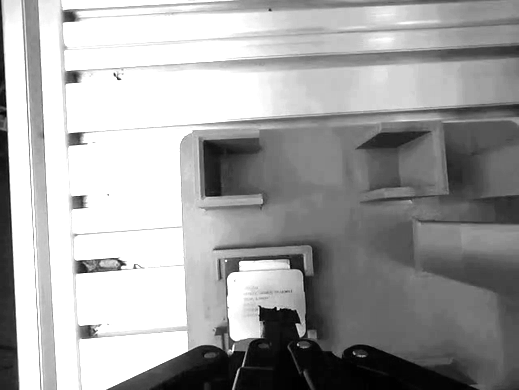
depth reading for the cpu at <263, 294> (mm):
179
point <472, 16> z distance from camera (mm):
212
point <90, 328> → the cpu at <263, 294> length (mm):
113
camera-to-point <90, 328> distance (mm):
199
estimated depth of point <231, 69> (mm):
207
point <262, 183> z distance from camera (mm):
196
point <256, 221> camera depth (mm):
195
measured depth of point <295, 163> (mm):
197
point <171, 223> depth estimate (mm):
200
